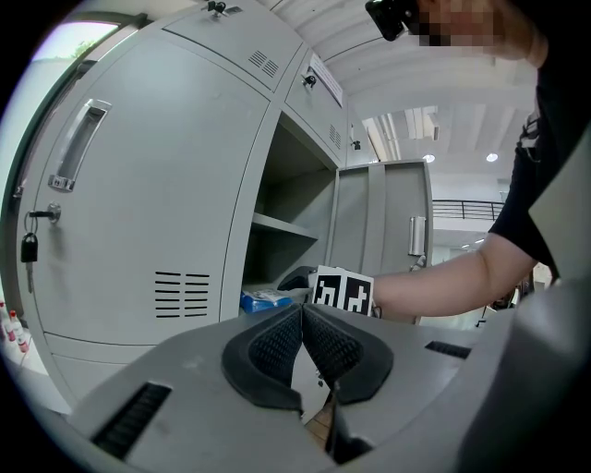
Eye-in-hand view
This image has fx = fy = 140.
The real-world distance between the packet located at (268, 299) and point (281, 234) is approximately 31 cm.
Straight-line distance, point (399, 138) to point (332, 208): 604 cm.
The scene depth at the packet located at (268, 299) is 28 cm.
Going straight from point (392, 250) to point (208, 208) covers 37 cm.
Measured point to point, point (253, 215) and point (407, 125) are 601 cm apart.
Measured from the camera, point (208, 208) is 16 cm away.
